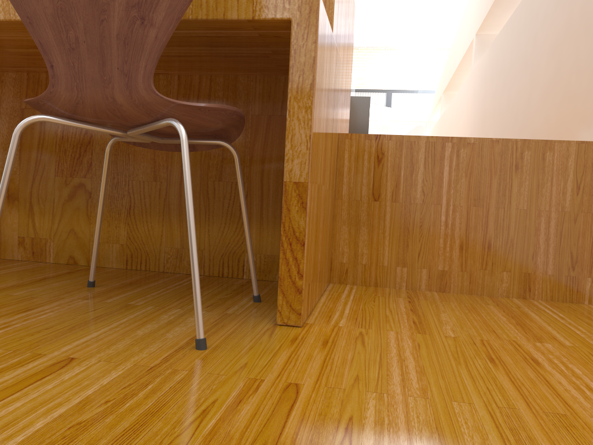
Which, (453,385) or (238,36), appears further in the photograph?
(238,36)

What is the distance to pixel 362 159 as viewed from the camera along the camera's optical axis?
1.40 metres

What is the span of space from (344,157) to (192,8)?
0.60 meters

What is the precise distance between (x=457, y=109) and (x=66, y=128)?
148 inches

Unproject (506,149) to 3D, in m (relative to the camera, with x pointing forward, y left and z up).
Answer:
(1.33, -0.55, 0.19)

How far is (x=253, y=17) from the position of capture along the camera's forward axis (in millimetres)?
933

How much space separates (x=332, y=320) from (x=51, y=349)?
50cm

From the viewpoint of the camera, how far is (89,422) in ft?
1.75

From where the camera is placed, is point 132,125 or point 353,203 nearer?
point 132,125

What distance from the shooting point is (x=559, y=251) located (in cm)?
132

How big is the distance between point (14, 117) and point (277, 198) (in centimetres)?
83

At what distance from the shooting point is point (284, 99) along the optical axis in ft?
4.55

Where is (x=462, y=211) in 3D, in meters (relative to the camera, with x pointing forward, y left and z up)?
(1.36, -0.44, 0.03)

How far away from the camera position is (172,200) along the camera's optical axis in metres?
1.45

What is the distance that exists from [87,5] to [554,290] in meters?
1.24

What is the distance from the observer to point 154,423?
54cm

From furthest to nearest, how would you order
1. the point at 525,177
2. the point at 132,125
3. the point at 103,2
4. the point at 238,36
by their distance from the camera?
the point at 525,177 > the point at 238,36 > the point at 132,125 > the point at 103,2

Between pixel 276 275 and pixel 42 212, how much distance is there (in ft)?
2.39

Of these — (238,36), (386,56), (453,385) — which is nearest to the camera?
(453,385)

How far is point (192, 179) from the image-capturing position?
4.73 ft

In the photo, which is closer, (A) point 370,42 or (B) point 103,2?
(B) point 103,2

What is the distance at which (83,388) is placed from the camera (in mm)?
619

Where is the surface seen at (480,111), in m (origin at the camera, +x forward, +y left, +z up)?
(3.36, -1.20, 0.73)
